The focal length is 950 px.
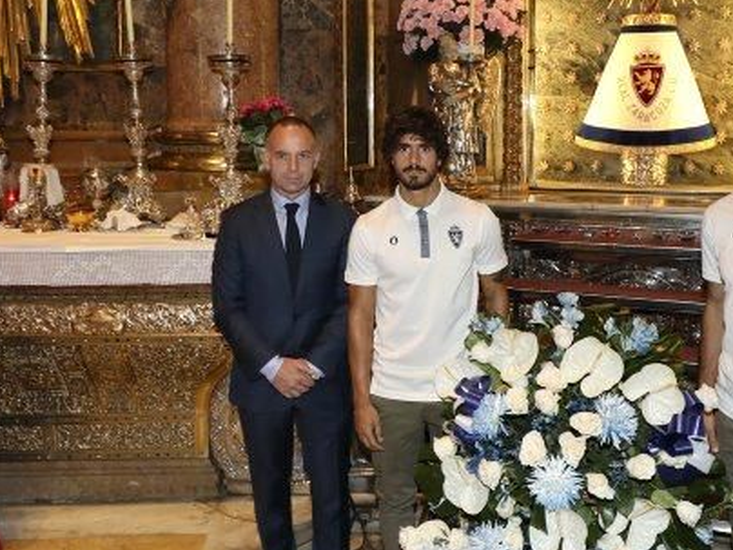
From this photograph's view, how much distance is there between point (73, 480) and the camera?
15.9ft

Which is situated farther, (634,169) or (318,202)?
(634,169)

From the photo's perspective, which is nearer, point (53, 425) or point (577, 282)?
point (53, 425)

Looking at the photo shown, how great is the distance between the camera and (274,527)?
3699 millimetres

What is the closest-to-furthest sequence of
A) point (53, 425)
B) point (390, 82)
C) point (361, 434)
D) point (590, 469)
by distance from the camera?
point (590, 469) → point (361, 434) → point (53, 425) → point (390, 82)

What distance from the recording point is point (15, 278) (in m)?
4.36

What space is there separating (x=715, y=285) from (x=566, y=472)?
1363 millimetres

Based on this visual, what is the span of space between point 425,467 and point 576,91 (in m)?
5.39

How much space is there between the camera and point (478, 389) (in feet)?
7.71

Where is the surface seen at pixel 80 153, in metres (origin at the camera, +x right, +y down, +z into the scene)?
(-1.86, -0.79, 6.08)

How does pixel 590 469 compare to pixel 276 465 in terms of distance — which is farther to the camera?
pixel 276 465

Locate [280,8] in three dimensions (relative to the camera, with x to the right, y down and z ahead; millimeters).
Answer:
(-567, -1752, 6136)

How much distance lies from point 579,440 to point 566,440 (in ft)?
0.12

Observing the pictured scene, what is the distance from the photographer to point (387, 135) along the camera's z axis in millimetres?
3414

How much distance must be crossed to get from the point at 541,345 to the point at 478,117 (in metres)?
4.41

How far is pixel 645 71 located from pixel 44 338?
184 inches

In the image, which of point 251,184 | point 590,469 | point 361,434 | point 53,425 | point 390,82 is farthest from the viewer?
point 390,82

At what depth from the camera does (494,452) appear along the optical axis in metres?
2.27

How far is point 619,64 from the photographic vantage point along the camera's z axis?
7.03 metres

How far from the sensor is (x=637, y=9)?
23.2 ft

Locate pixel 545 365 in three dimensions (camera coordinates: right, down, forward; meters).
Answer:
(0.41, 0.21, 2.23)

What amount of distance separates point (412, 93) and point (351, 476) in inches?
131

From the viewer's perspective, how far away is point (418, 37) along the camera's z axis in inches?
259
